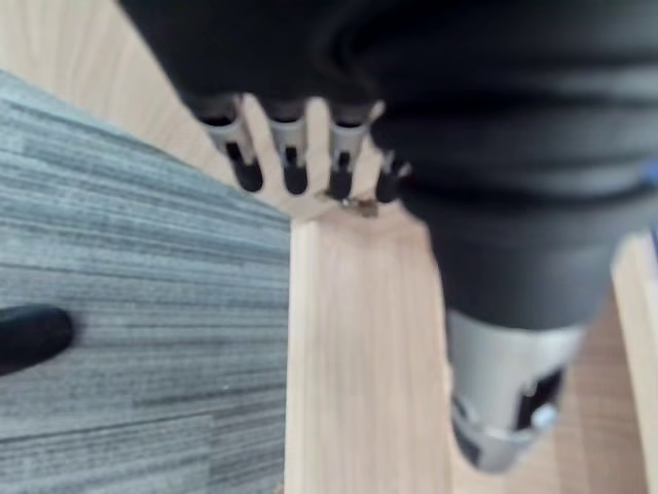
Is point (x=196, y=284) located more distant from the camera compared to point (x=151, y=96)? -> Yes
Please tell me the depth of point (x=330, y=431) as seen from the camera. -> Looks like 478 mm.
I need to know which of point (x=339, y=188) and point (x=322, y=461) is farther from the camera. -> It's point (x=322, y=461).
Is point (x=194, y=99) more in the foreground than point (x=295, y=173)? -> Yes
how far is point (x=151, y=96) from point (x=339, y=188) in real life -> 276 mm
Length of the straight line joining point (x=330, y=431) and point (x=196, y=284)? -> roughly 302 mm
So how far is point (x=194, y=99) from point (x=322, y=461)? -> About 513 mm apart.
